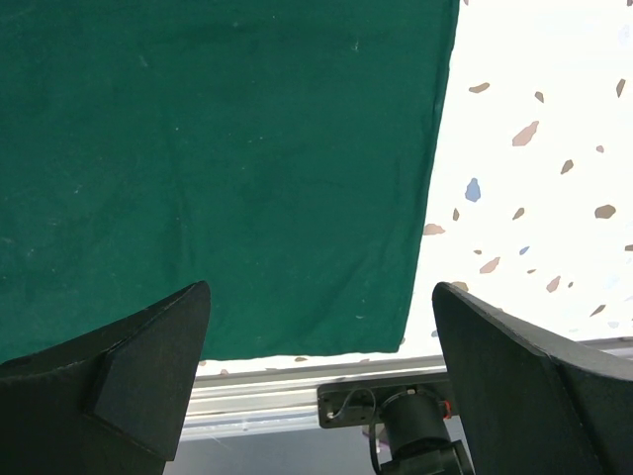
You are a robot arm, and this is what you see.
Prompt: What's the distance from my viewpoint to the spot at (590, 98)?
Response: about 27.1 cm

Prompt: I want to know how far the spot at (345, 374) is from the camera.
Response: about 41.4 cm

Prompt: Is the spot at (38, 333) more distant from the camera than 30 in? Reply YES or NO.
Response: NO

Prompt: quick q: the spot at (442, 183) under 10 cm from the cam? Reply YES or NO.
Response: NO

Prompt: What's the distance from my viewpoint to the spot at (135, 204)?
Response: about 28.0 cm

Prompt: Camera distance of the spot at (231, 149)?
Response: about 26.4 cm

